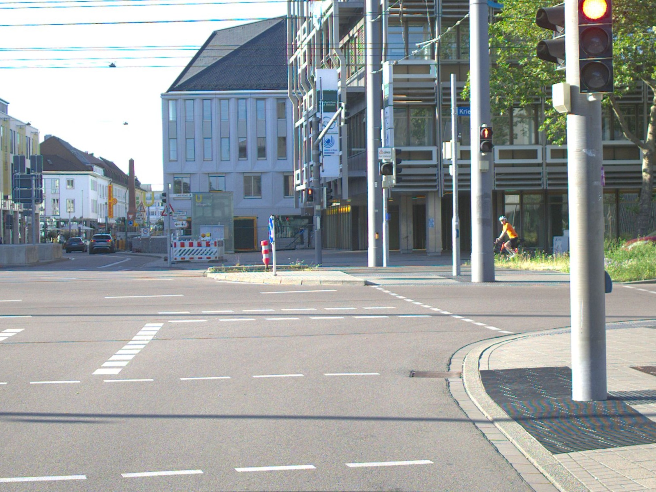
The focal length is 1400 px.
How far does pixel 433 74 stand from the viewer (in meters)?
65.7

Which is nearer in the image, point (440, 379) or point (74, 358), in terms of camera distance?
point (440, 379)

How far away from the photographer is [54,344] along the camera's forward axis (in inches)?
677

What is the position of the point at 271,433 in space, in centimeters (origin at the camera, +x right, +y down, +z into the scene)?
(-40, 131, 989)

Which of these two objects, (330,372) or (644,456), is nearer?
(644,456)

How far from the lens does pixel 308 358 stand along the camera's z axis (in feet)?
49.7

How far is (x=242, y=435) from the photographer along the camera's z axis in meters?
9.93

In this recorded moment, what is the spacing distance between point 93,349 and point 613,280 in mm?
15948

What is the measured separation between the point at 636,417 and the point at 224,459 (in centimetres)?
346

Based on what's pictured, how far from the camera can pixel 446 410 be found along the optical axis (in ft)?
36.9

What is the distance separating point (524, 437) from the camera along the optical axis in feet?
32.3

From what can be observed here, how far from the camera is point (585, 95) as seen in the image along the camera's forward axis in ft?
203

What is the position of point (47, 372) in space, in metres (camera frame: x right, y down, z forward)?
(-2.76, 1.24, 13.78)

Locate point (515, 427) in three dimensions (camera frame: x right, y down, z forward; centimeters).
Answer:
(138, 132, 1035)

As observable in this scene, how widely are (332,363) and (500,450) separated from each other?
5491 mm

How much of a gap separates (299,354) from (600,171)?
2128 inches

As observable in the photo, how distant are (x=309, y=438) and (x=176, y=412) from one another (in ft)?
5.18

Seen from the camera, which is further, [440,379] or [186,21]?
[186,21]

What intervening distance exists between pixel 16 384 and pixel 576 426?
5307 mm

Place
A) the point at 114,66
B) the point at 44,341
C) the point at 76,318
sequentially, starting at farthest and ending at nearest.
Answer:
1. the point at 114,66
2. the point at 76,318
3. the point at 44,341

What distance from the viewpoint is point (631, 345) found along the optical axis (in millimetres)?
16239

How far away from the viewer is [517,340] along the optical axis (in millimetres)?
17578

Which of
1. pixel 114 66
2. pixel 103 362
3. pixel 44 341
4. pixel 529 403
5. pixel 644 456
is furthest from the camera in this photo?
pixel 114 66
